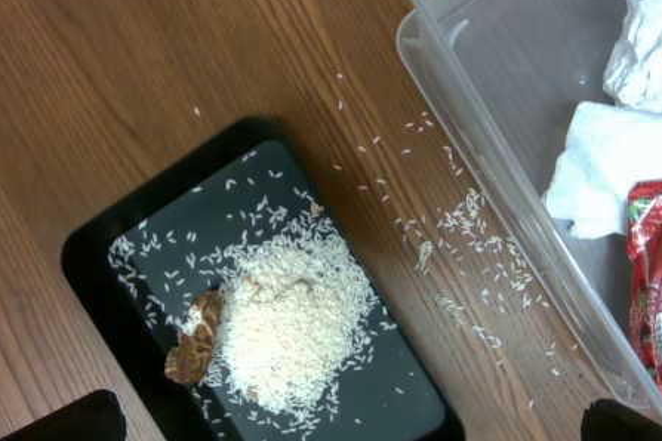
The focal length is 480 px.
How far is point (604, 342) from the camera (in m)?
0.336
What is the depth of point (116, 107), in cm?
36.3
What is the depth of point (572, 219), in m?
0.323
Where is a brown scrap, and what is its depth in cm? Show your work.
Location: (193, 341)
Edges: (179, 382), (216, 290)
Size in the image = sqrt((216 - 179)^2 + (382 - 290)^2) = 99 px
Physical size ≈ 7.1 cm
Depth = focal length * physical size / size in the image = 480 * 7.1 / 99 = 34.4 cm
